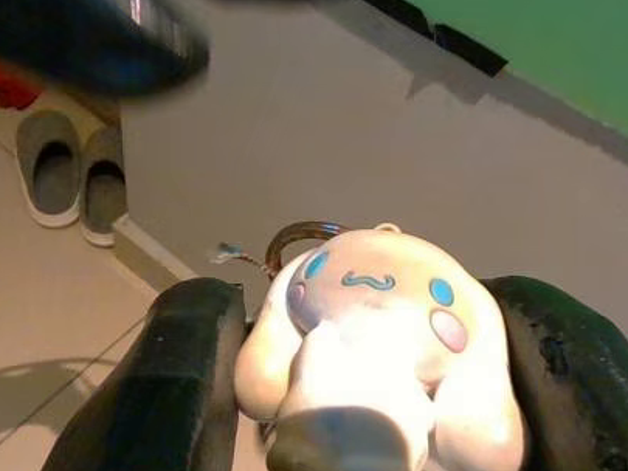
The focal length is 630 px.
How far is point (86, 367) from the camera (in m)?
0.896
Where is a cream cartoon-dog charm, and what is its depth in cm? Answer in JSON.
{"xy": [374, 350], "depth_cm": 7.7}
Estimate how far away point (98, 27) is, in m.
0.079
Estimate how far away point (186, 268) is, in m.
0.928
